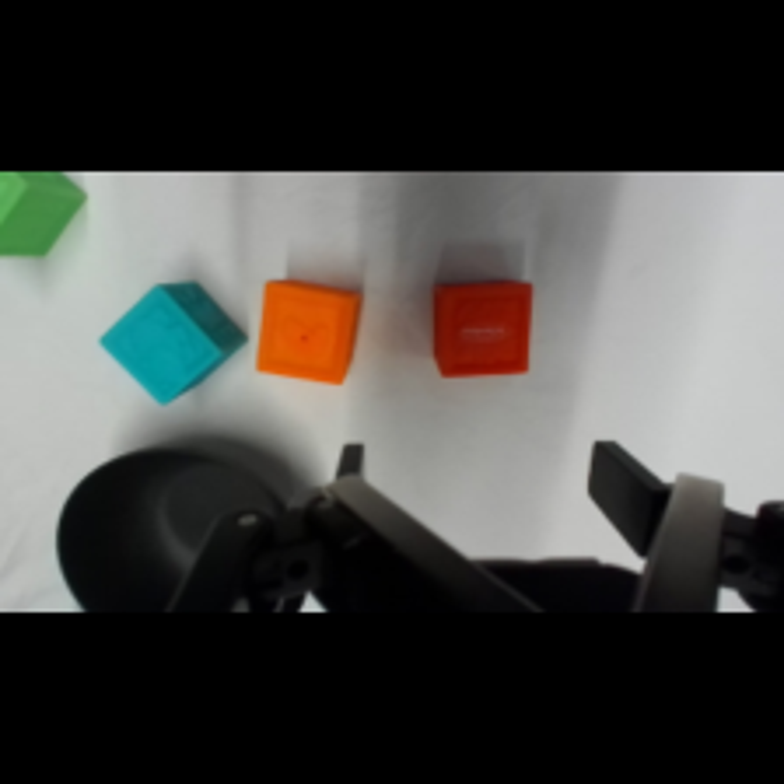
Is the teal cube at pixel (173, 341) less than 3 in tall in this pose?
yes
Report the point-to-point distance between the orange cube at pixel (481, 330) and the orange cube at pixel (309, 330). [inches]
4.1 in
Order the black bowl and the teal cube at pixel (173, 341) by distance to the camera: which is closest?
the teal cube
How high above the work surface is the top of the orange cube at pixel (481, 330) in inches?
2.0 in
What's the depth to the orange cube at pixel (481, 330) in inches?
10.1 in
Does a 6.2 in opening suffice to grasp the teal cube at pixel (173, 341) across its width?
yes
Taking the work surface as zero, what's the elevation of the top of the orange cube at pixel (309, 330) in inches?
1.9 in
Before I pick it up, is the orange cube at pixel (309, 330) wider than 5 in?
no
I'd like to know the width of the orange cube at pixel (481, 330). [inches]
2.2 in
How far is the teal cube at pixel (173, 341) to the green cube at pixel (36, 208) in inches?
4.5 in
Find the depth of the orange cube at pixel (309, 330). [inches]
10.2 in
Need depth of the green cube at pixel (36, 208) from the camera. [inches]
10.2 in
